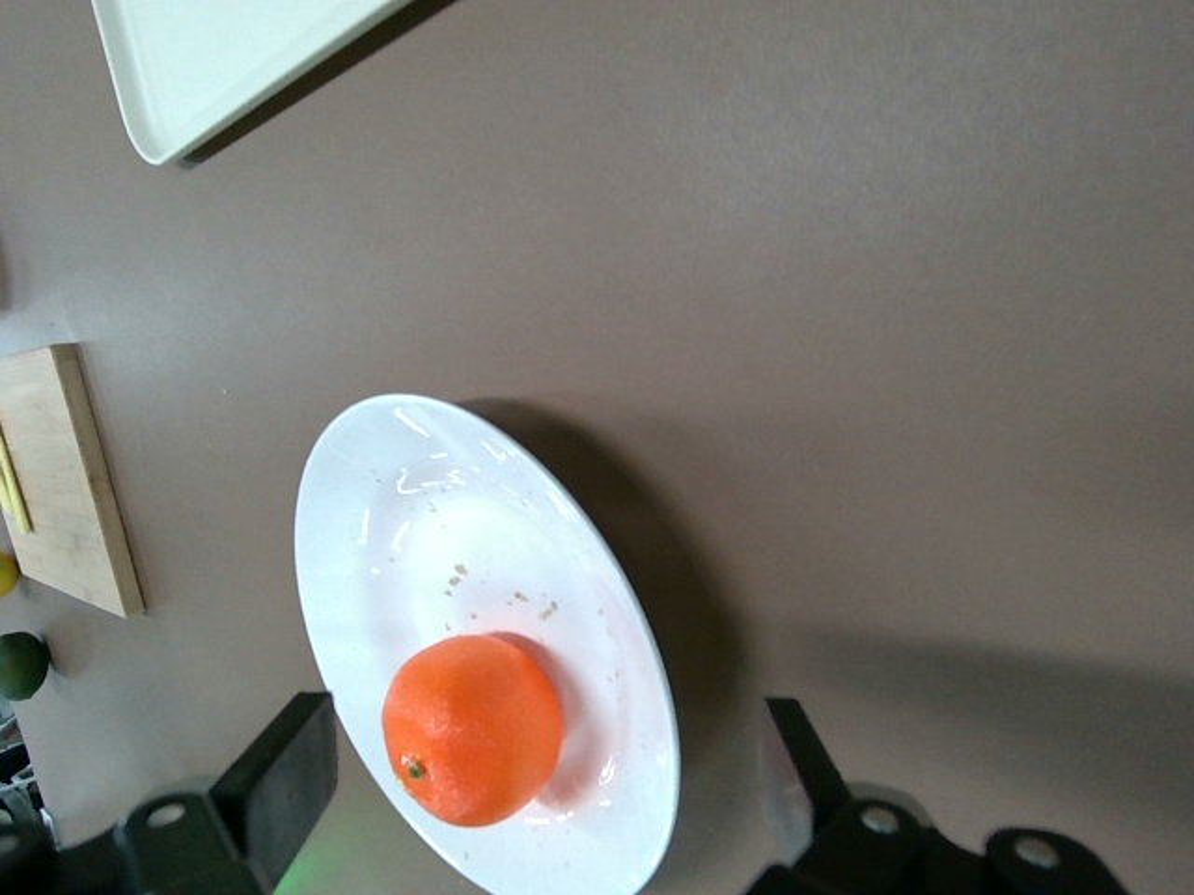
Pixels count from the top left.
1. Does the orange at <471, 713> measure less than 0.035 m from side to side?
No
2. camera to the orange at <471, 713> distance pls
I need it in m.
0.275
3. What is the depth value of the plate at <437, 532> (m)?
0.334
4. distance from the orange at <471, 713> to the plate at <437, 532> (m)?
0.090
